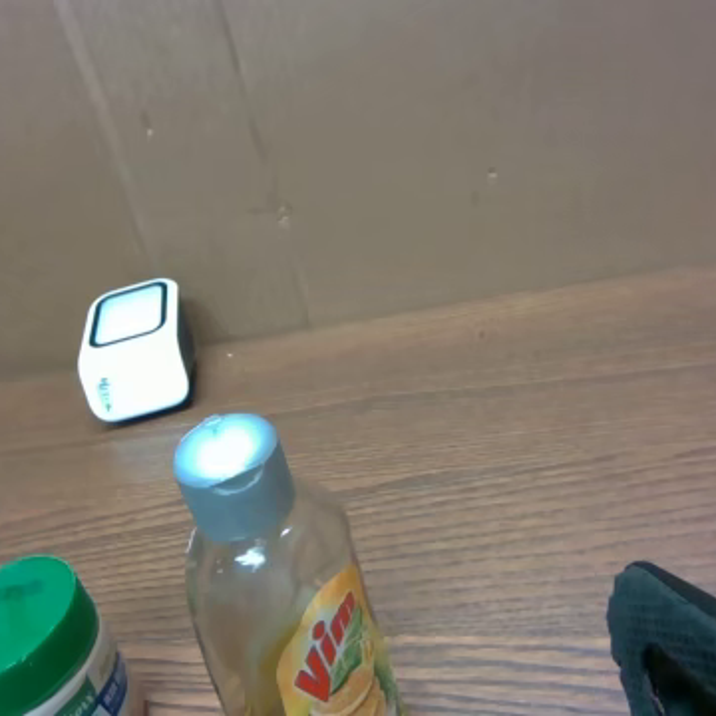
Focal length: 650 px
What is the depth gap between the gripper fingertips and the bottle at (x=293, y=645), along the approach direction only? Use millimetres. No need to be exact. Tell me briefly. About 65 mm along the axis.
Relative to the claw's center line in the wrist camera, how far up or down is the bottle at (x=293, y=645)? Use millimetres. No need to be exact. Tell me briefly. Moving 85 mm down aligns it.
